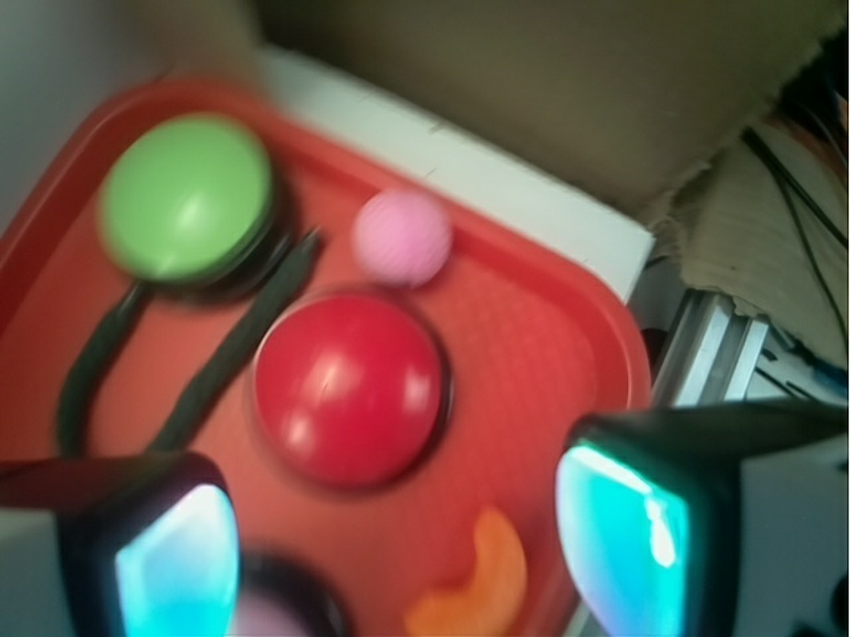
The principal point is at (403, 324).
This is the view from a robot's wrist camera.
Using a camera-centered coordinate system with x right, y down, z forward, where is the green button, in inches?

(-3.4, -2.1, 6.8)

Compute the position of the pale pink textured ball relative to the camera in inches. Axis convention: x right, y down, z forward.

(0.0, -1.5, 6.8)

